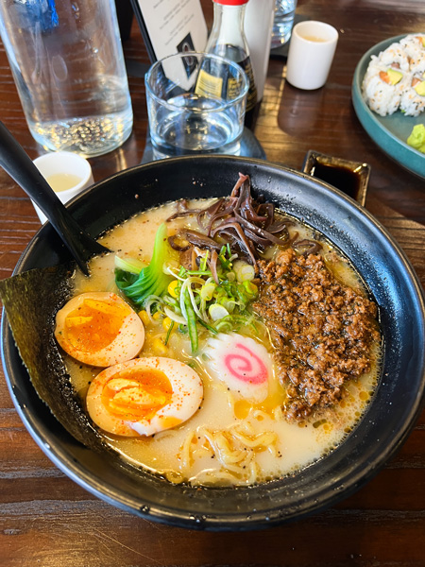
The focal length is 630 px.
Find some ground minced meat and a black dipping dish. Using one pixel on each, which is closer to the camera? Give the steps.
Ground minced meat: pixel (314, 330), depth ≈ 37.0 cm
Black dipping dish: pixel (339, 174), depth ≈ 42.3 cm
Comparison: 37.0 < 42.3
Answer: ground minced meat
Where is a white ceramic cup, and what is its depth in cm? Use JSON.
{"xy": [63, 175], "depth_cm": 42.7}
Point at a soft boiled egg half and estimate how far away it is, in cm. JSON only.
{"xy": [144, 396], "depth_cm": 33.7}
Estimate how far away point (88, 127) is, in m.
0.476
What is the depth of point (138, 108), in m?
0.523
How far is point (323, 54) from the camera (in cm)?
51.7
